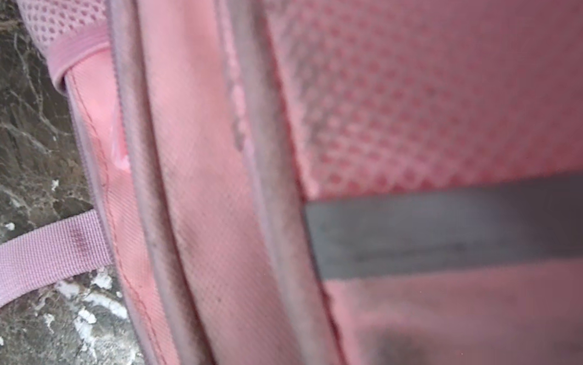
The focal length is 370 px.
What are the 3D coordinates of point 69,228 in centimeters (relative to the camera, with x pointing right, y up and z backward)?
(-10.1, -1.8, -15.0)

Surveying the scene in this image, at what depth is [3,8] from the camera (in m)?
0.170

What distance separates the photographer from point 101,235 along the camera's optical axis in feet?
0.493

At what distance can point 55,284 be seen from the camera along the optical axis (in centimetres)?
14.9

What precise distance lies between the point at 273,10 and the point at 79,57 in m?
0.099

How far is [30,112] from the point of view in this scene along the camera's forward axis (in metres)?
0.162

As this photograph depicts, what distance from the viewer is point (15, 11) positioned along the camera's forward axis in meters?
0.169

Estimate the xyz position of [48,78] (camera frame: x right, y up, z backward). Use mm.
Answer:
(-115, 48, -164)

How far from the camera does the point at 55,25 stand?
124 mm

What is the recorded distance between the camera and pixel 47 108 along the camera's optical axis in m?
0.162

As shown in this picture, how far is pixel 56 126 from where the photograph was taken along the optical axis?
0.161 metres

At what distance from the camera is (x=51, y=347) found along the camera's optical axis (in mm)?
144

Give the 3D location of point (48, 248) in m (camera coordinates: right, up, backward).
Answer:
(-0.112, -0.027, -0.148)
